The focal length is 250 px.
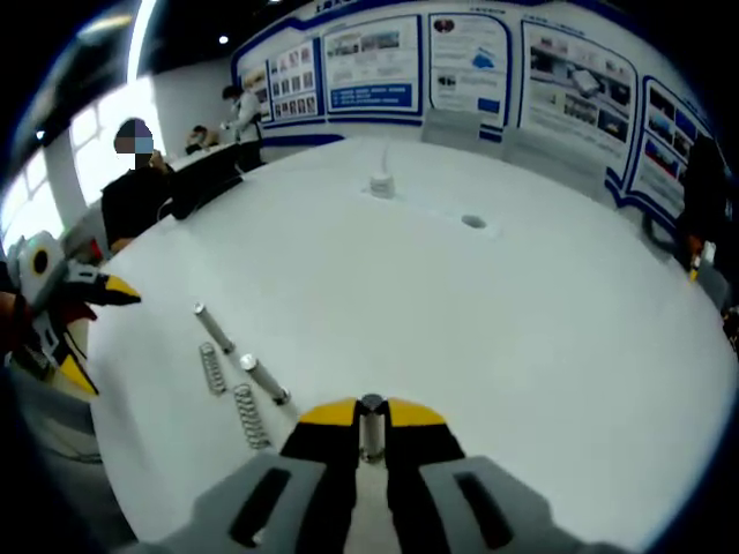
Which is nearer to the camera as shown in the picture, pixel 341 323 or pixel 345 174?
pixel 341 323

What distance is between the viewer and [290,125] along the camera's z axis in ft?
9.034

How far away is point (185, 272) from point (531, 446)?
17.80 inches

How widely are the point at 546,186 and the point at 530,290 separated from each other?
0.547 metres

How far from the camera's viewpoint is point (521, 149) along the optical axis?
659mm

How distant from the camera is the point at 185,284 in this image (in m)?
0.264

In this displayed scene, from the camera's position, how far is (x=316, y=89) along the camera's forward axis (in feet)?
6.990

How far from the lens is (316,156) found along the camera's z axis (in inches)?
27.83

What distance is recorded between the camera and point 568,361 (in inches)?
6.63

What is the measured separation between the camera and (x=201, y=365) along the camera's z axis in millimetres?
179

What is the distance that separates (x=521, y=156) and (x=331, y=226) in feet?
2.574

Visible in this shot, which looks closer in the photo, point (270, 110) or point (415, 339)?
point (415, 339)

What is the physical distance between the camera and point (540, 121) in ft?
3.841

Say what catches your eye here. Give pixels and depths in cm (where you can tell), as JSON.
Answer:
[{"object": "person", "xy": [136, 173]}, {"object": "pin", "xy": [370, 426], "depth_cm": 11.7}]

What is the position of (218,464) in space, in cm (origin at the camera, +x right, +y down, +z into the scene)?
(-11.6, 13.5, 11.6)

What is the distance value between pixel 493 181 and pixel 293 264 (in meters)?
0.514

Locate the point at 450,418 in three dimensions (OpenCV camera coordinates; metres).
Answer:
(0.056, 0.096, 0.150)

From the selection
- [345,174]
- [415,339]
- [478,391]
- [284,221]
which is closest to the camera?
[478,391]
